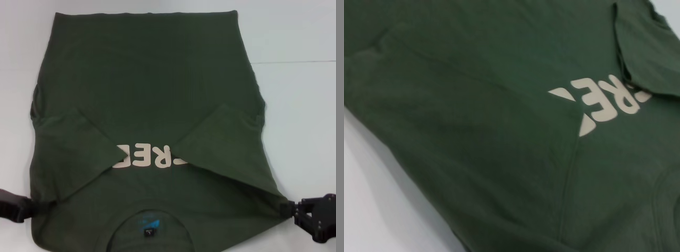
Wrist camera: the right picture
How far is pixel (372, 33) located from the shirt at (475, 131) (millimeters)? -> 120 millimeters
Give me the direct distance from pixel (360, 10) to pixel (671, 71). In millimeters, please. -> 365 millimeters
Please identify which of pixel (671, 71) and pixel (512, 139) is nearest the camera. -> pixel (512, 139)
